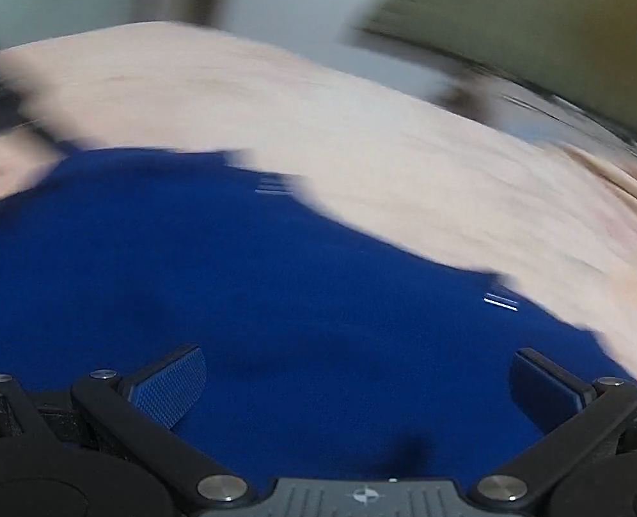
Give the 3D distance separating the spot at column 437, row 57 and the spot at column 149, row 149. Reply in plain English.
Taking depth into account, the spot at column 437, row 57 and the spot at column 149, row 149 are 125.2 centimeters apart.
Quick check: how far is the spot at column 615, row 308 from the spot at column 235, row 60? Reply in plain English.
Measured point to point, the spot at column 615, row 308 and the spot at column 235, row 60 are 55.1 centimeters apart.
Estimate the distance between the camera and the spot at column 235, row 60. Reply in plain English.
The spot at column 235, row 60 appears at a camera distance of 60.8 centimeters.
